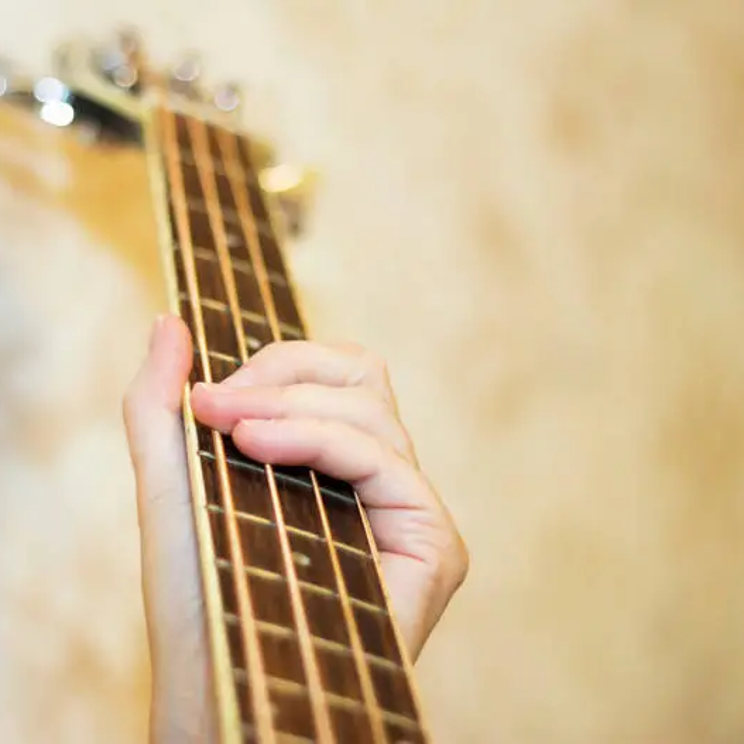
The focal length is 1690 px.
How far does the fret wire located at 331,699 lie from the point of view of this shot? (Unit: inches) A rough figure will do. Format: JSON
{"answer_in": 19}

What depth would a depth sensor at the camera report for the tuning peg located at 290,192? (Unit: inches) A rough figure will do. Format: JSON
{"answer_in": 30}

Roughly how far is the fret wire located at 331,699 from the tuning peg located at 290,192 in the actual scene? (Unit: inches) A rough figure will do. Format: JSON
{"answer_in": 13}

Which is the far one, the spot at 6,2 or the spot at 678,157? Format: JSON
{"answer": "spot at 678,157"}

